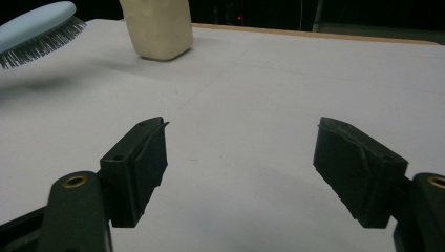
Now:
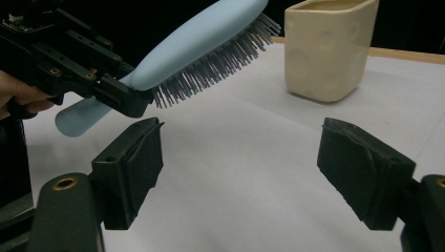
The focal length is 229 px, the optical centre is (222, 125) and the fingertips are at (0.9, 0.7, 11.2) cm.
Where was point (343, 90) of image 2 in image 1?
[175, 49]
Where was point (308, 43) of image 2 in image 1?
[136, 10]
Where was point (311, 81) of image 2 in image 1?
[148, 43]
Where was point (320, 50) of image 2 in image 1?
[145, 16]
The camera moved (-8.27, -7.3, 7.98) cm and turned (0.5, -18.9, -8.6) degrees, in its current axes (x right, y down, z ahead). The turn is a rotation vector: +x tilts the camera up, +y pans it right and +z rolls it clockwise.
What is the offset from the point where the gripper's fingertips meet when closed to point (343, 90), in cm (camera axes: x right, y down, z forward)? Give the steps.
Match in image 1: (175, 49)
Lens distortion: small
Without the rotation = (175, 49) rotated by (-0.5, 18.9, 8.6) degrees = (263, 51)
Disparity in x = 263 - 343 = -80 px
Pixels from centre = 263 - 222 = 41 px
Depth = (focal length * move right - pixels from centre * move ahead) / disparity = (229 * (-8.27) - 41 * 7.98) / (-80) = (-1893.83 - 327.18) / (-80) = -2221.01 / (-80) = 27.8 cm
Right of the camera: about 14.9 cm
Down from the camera: about -4.3 cm
Offset = (right, down, depth) - fingertips = (14.9, -4.3, 27.8) - (0.9, 0.7, 11.2) = (14.0, -5.0, 16.6) cm
Between the fingers? no
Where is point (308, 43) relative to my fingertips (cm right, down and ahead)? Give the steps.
Match in image 1: (136, 10)
Lens distortion: small
Without the rotation = (136, 10) rotated by (-0.5, 18.9, 8.6) degrees = (232, 13)
Disparity in x = 232 - 308 = -76 px
Pixels from centre = 232 - 222 = 10 px
Depth = (focal length * move right - pixels from centre * move ahead) / disparity = (229 * (-8.27) - 10 * 7.98) / (-76) = (-1893.83 - 79.8) / (-76) = -1973.63 / (-76) = 26.0 cm
Right of the camera = (x - centre x) * depth / focal length = (308 - 222) * 26.0 / 229 = 9.8 cm
Down from the camera = (y - centre y) * depth / focal length = (43 - 125) * 26.0 / 229 = -9.3 cm
Offset = (right, down, depth) - fingertips = (9.8, -9.3, 26.0) - (0.9, 0.7, 11.2) = (8.9, -10.0, 14.8) cm
Between the fingers? no
